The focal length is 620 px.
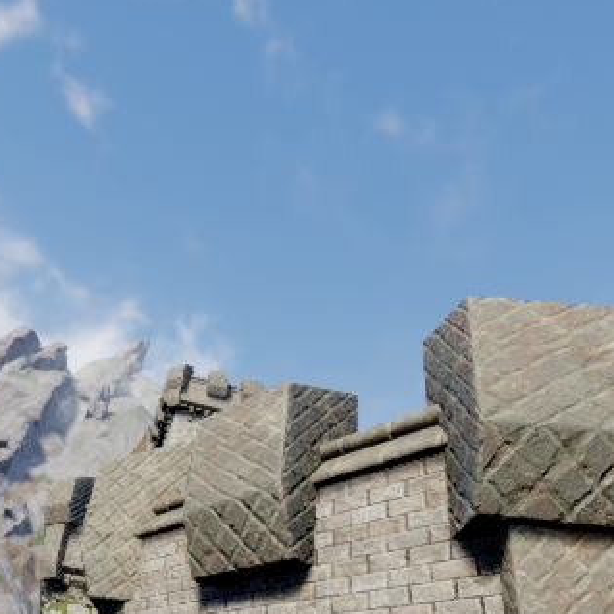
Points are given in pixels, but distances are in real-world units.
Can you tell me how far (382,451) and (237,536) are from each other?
157 cm

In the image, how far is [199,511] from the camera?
5.90 meters

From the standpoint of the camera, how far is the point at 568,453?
4.41m

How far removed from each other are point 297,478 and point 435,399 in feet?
4.70

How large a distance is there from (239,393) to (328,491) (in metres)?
37.6

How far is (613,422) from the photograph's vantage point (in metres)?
4.53

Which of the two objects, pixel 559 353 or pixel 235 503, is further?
pixel 235 503

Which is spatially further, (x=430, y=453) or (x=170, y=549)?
(x=170, y=549)

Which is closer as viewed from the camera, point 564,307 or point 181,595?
point 564,307

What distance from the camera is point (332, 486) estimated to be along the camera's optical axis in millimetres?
5681

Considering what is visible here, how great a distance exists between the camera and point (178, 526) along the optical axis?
6.72m

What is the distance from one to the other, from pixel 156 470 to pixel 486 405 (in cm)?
480

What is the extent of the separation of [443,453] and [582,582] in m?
1.41

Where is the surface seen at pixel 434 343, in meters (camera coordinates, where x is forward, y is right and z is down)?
(5.99, 1.15, 0.41)

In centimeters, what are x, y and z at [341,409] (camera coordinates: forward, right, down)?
(675, 36, 117)

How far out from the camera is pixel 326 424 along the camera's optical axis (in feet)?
21.0

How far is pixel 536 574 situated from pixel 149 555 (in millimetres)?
4558

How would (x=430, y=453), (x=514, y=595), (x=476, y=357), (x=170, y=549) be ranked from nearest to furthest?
(x=514, y=595) → (x=476, y=357) → (x=430, y=453) → (x=170, y=549)

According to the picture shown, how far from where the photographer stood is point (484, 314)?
5.11m

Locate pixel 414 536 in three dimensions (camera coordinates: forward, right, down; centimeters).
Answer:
(483, 85, 186)

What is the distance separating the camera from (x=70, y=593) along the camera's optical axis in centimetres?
2012

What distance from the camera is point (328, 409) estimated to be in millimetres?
6541

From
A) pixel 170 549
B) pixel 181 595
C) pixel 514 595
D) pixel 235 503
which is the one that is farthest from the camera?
pixel 170 549
